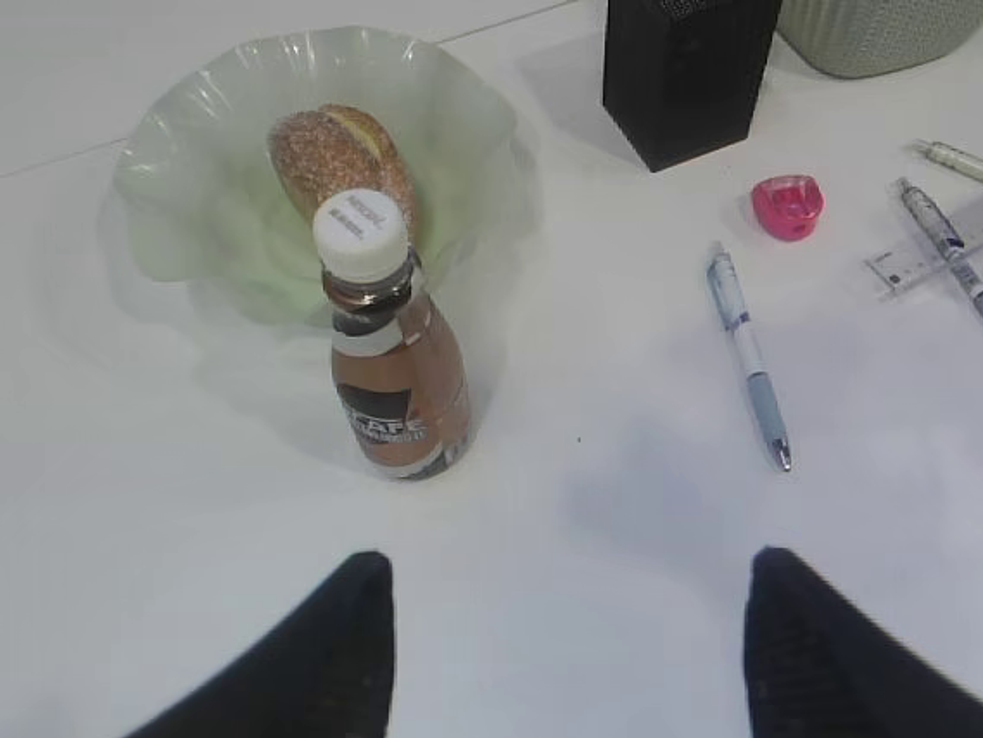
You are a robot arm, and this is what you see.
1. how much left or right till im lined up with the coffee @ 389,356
Taken left-right from the claw, the coffee @ 389,356 is located 7.0 cm to the left.
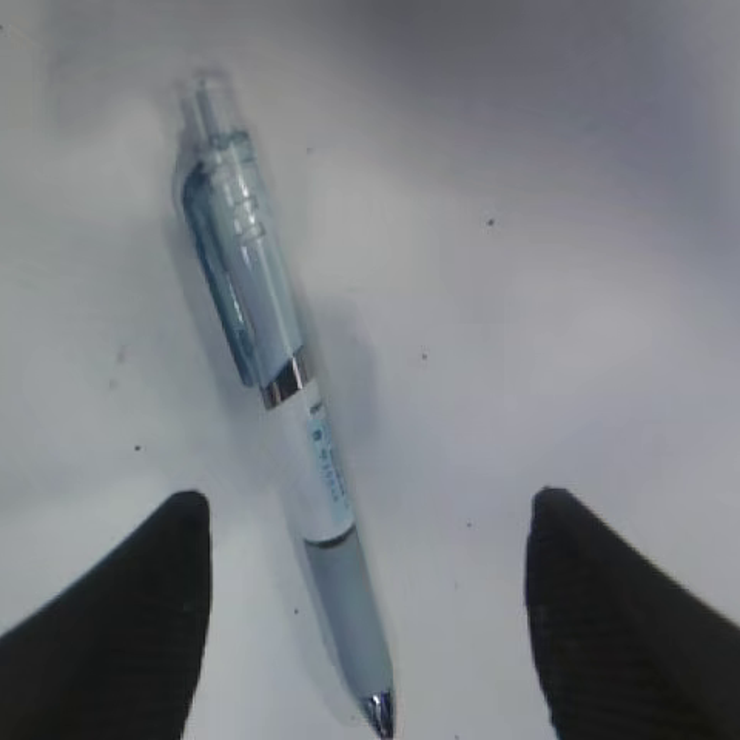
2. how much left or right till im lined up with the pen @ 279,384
Taken left-right from the claw, the pen @ 279,384 is located 1.8 cm to the left.
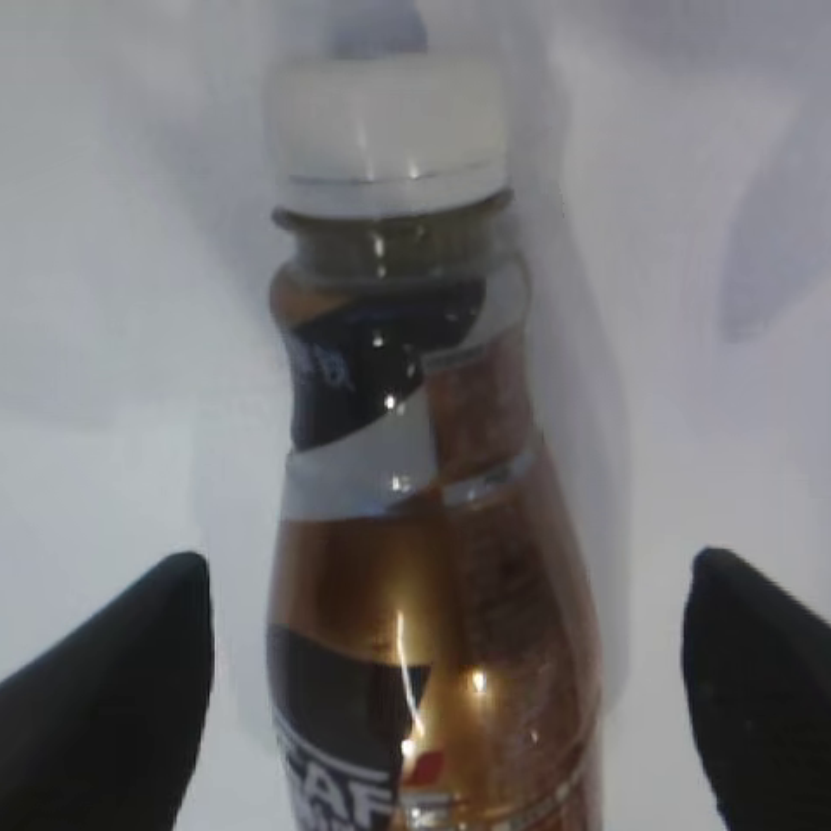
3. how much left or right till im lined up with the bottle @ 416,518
Taken left-right from the claw, the bottle @ 416,518 is located 0.4 cm to the left.
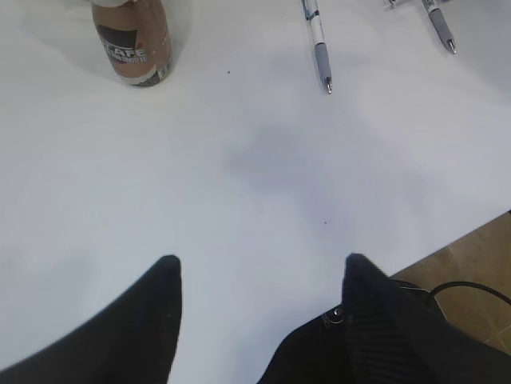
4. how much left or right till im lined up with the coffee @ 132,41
Taken left-right from the claw, the coffee @ 132,41 is located 10.2 cm to the left.
